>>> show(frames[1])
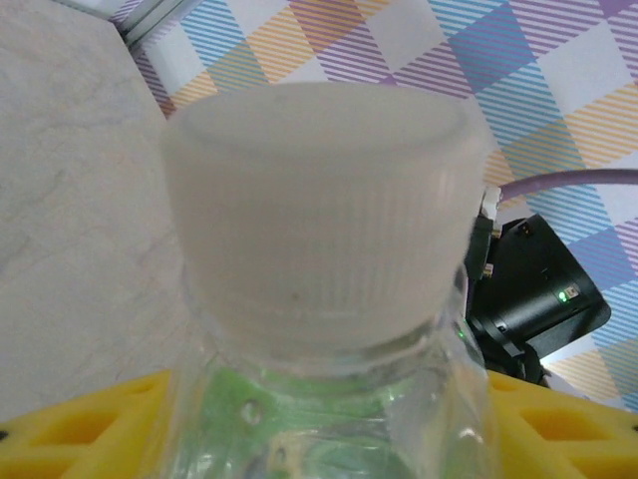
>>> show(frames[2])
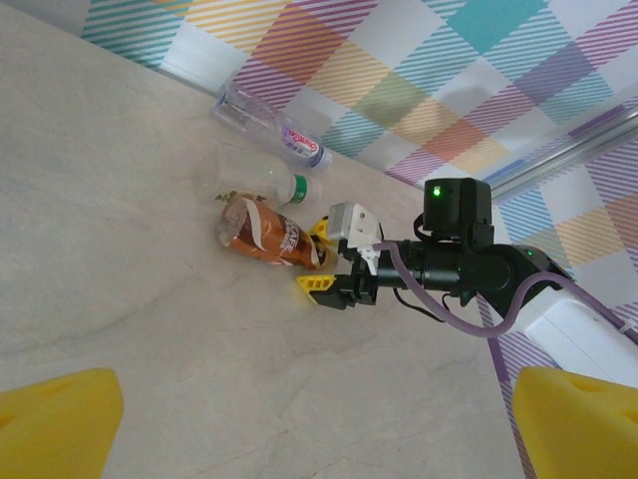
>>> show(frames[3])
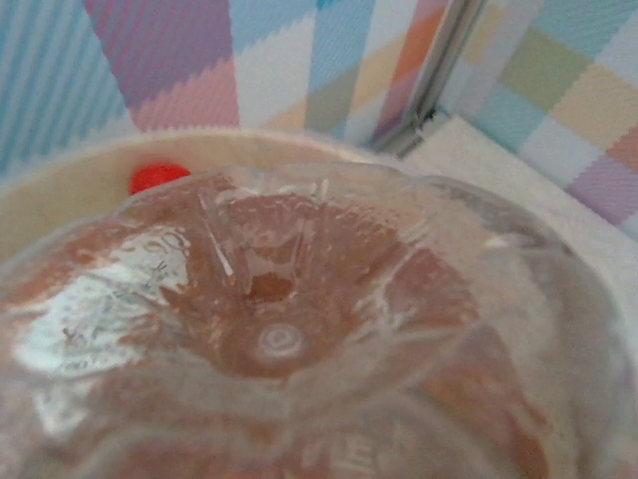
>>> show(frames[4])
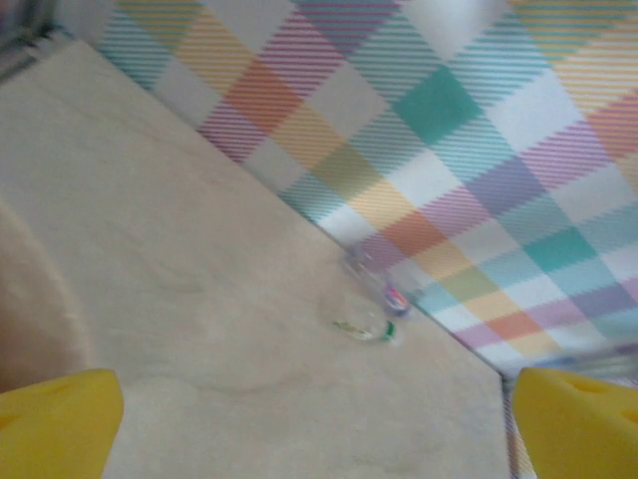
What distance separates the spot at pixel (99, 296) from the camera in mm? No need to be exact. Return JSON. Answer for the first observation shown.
{"value_mm": 389}

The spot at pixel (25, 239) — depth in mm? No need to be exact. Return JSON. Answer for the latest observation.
{"value_mm": 144}

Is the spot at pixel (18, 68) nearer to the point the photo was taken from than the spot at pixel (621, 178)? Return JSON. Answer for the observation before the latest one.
{"value": true}

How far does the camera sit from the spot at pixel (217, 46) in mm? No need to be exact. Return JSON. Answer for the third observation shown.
{"value_mm": 266}

